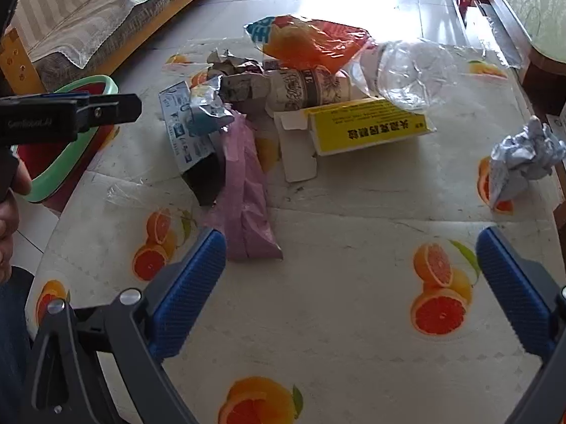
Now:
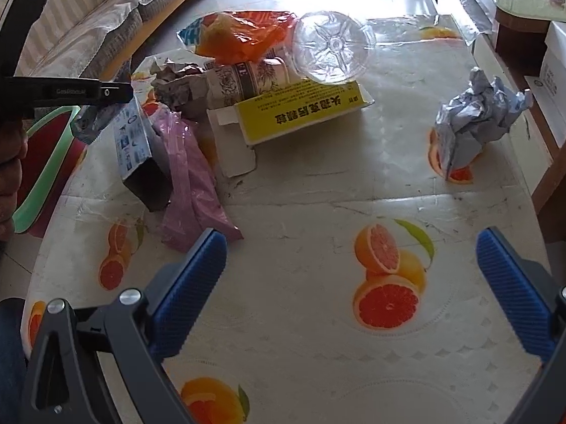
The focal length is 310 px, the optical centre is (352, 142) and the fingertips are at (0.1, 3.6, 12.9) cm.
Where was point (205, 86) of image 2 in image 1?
[268, 87]
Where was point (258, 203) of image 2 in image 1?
[319, 211]
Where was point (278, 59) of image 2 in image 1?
[342, 72]
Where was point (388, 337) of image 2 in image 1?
[439, 342]
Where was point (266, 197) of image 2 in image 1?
[327, 206]
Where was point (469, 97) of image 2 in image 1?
[523, 140]
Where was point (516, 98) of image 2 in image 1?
[559, 146]
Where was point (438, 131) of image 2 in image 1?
[493, 166]
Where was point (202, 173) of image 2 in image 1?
[256, 173]
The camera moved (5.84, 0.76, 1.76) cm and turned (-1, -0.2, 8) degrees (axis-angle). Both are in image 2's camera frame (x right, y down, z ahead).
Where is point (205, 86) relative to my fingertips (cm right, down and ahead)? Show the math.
Match in image 1: (268, 87)
Lens distortion: too large to triangulate
Estimated depth ≈ 28.6 cm
Right of the camera ≈ -14.9 cm
Down from the camera ≈ -5.7 cm
From the fingertips = (right, down, depth) − fingertips = (-14.9, -5.7, 28.6) − (0.1, 3.6, 12.9) = (-15.0, -9.3, 15.7) cm
Is that point where the fingertips would close? no
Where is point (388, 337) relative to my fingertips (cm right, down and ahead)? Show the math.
Match in image 1: (439, 342)
Lens distortion: too large to triangulate
Estimated depth ≈ 16.2 cm
Right of the camera ≈ 2.2 cm
Down from the camera ≈ 12.0 cm
From the fingertips = (right, down, depth) − fingertips = (2.2, 12.0, 16.2) − (0.1, 3.6, 12.9) = (2.1, 8.4, 3.3) cm
Is that point where the fingertips would close? no
